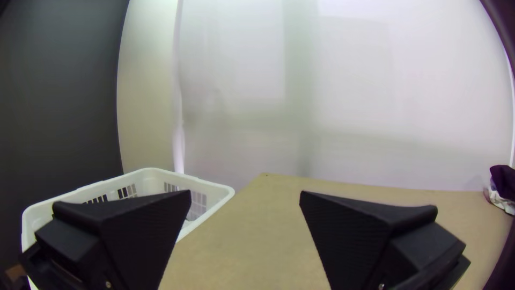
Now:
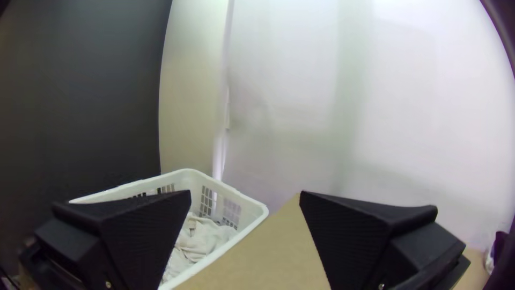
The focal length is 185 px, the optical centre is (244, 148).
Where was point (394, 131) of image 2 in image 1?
[351, 92]
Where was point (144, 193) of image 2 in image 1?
[105, 195]
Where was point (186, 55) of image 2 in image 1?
[140, 60]
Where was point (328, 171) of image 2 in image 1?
[291, 146]
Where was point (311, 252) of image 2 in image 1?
[291, 220]
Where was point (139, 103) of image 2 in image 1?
[97, 115]
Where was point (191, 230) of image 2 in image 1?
hidden
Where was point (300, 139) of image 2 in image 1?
[257, 118]
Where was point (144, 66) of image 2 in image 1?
[101, 76]
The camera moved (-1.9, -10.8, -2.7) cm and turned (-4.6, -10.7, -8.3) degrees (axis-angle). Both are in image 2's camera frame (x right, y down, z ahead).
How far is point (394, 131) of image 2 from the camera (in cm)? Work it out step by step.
In image 1: (351, 92)
Lens distortion: too large to triangulate
Depth by eye ≈ 45.7 cm
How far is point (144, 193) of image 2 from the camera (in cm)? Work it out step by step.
In image 1: (105, 195)
Lens distortion: too large to triangulate
Depth by eye ≈ 58.5 cm
